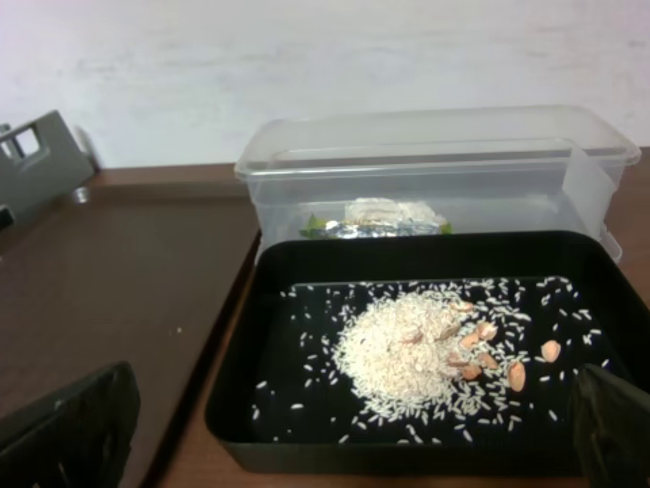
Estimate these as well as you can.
(1) At what distance from the camera does the spot at column 228, row 445 appear, in centimetres?
Solution: Measured from the camera, the spot at column 228, row 445 is 22.7 centimetres away.
(2) The spot at column 603, row 240 is it farther from camera than the spot at column 358, row 65?
Solution: nope
(3) Which object lies further away from the lens, the spot at column 132, row 111 or the spot at column 146, row 450?
Solution: Comparing how far the spot at column 132, row 111 and the spot at column 146, row 450 are from the camera, the farther is the spot at column 132, row 111.
(4) Depth estimate for the spot at column 201, row 151, please. Measure in centimetres.
Solution: The spot at column 201, row 151 is at a depth of 63.4 centimetres.
(5) For this image, determine the depth of the spot at column 297, row 137. Measure in centimetres.
Solution: The estimated depth of the spot at column 297, row 137 from the camera is 43.5 centimetres.
